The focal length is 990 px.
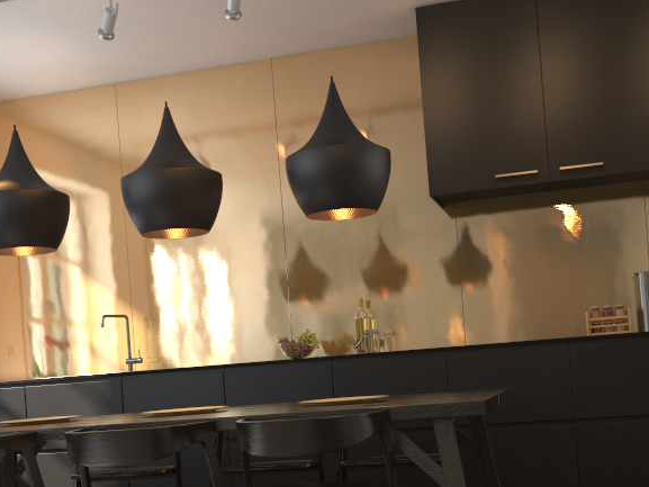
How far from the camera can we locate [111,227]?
6.57m

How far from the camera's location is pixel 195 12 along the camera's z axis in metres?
5.55

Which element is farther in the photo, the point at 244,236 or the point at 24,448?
the point at 244,236

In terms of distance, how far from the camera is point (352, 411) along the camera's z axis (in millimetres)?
3233

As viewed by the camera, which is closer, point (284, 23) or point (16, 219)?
point (16, 219)

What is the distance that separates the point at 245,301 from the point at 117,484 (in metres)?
1.40

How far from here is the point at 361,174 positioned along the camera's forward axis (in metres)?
3.75

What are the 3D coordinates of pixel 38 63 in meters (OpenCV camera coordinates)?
(-1.73, -1.08, 6.17)

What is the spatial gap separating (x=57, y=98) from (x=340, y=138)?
3530 mm

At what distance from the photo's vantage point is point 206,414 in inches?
146

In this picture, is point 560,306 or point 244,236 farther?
point 244,236

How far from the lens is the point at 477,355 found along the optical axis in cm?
519

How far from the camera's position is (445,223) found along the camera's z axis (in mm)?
6014

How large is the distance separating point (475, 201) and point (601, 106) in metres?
0.95

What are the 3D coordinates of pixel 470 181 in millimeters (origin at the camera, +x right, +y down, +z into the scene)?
(799, -332, 5527)

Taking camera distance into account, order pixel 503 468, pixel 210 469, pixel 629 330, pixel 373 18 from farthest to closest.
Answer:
pixel 373 18 > pixel 629 330 > pixel 503 468 > pixel 210 469

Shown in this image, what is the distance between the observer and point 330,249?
20.3 ft

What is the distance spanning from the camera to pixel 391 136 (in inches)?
242

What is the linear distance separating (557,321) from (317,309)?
1.45 meters

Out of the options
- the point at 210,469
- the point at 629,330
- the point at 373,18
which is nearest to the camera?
the point at 210,469

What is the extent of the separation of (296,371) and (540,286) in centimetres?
154

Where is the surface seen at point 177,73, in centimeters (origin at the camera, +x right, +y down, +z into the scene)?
(-95, -108, 656)

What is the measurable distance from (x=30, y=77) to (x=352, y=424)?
13.9 feet
